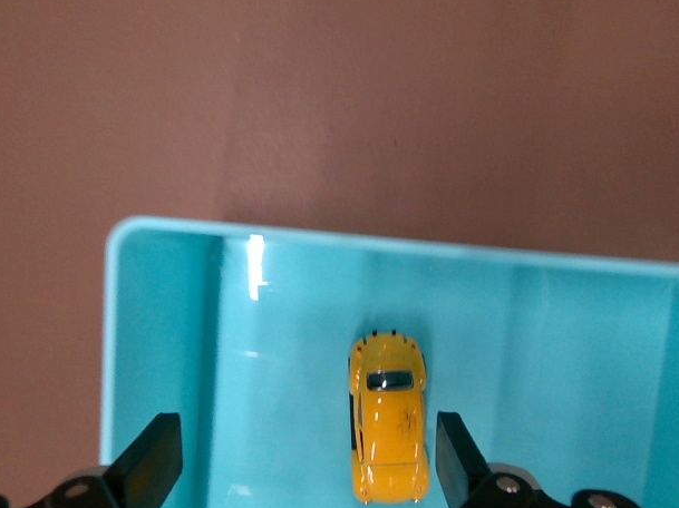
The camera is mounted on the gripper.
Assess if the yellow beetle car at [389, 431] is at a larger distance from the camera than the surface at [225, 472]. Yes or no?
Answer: no
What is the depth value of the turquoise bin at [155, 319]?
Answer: about 8.3 in
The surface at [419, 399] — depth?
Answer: about 9.3 in
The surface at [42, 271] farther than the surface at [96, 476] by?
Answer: about 6.1 in
